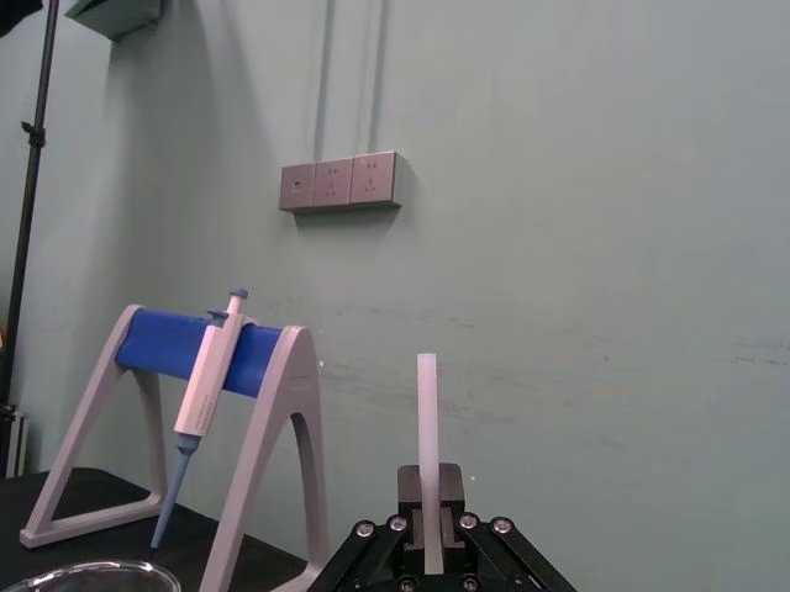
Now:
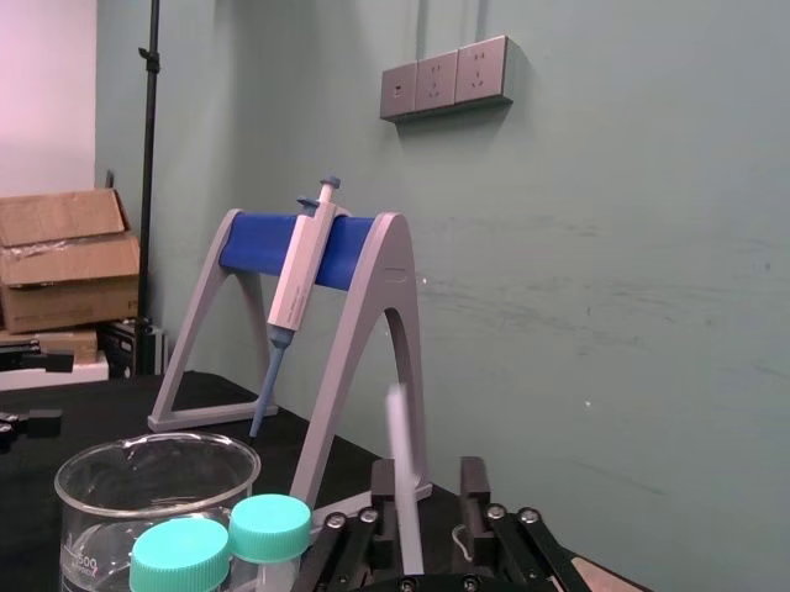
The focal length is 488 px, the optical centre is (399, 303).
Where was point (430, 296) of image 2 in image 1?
[327, 379]
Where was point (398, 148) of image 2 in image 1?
[296, 236]
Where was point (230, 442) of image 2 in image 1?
[150, 568]
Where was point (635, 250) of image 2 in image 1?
[506, 341]
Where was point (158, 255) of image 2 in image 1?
[22, 328]
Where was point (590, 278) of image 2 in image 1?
[471, 364]
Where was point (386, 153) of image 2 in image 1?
[285, 241]
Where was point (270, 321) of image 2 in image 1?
[177, 428]
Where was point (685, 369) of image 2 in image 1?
[550, 444]
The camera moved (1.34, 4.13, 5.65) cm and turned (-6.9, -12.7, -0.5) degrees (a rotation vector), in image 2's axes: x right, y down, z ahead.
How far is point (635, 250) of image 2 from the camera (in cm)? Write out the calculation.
In image 1: (506, 341)
Lens distortion: small
Without the rotation = (506, 341) rotated by (6.9, 12.7, 0.5) degrees = (627, 284)
Disparity in y = 284 - 250 = 34 px
Pixels from centre = 284 - 303 = -19 px
Depth = (focal length * move down - pixels from centre * move ahead) / disparity = (488 * 4.13 - (-19) * 5.65) / 34 = (2015.44 - (-107.35)) / 34 = 2122.79 / 34 = 62.4 cm
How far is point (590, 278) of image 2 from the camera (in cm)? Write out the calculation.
In image 1: (471, 364)
Lens distortion: small
Without the rotation = (471, 364) rotated by (6.9, 12.7, 0.5) degrees = (586, 308)
Disparity in y = 308 - 278 = 30 px
Pixels from centre = 308 - 303 = 5 px
Depth = (focal length * move down - pixels from centre * move ahead) / disparity = (488 * 4.13 - 5 * 5.65) / 30 = (2015.44 - 28.25) / 30 = 1987.19 / 30 = 66.2 cm
